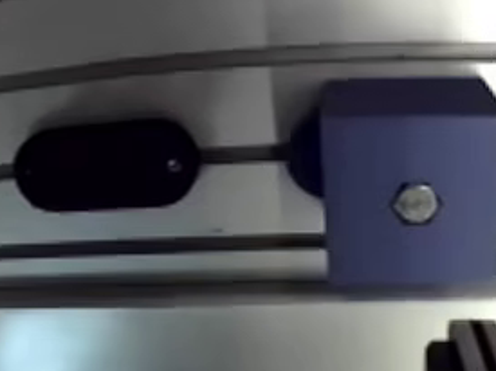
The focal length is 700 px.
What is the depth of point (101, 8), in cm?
30.5
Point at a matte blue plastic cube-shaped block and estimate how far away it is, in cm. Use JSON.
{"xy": [417, 134], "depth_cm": 26.6}
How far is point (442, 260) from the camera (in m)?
0.293
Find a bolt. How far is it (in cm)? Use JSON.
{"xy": [417, 202], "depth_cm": 27.9}
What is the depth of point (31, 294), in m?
0.382
